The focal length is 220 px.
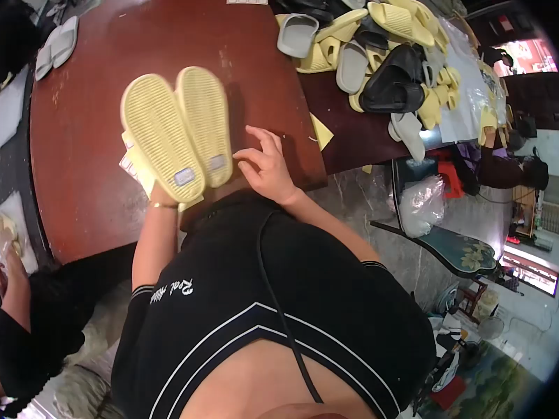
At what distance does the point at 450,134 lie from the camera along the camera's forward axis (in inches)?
33.35

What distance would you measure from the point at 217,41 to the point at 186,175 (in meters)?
0.448

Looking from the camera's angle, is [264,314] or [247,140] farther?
[247,140]

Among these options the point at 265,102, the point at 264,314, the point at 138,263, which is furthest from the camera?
the point at 265,102

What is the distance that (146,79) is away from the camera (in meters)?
0.262

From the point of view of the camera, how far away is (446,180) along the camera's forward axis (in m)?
1.314

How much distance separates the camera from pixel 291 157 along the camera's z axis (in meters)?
0.577

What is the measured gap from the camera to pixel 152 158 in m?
0.304

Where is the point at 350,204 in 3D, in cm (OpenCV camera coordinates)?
(57.5, -4.4, 167.2)

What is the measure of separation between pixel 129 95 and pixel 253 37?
43.3 cm

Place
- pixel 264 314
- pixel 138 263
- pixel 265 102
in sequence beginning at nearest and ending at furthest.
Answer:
pixel 264 314, pixel 138 263, pixel 265 102

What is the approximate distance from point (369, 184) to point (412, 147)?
1.009 m

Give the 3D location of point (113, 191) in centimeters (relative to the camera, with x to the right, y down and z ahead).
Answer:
(-46.5, -5.4, 47.3)

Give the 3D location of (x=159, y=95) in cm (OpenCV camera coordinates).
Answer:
(-19.9, -19.7, 28.7)

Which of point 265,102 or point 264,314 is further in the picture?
point 265,102

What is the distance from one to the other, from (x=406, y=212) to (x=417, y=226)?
0.442ft

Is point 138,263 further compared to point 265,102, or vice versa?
point 265,102

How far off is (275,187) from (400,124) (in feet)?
2.028

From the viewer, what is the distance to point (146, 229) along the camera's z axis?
1.101ft

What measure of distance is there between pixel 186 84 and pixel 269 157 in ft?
0.687

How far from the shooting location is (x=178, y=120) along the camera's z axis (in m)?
0.323

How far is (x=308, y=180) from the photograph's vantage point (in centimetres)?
60.0

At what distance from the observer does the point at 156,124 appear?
0.295 metres
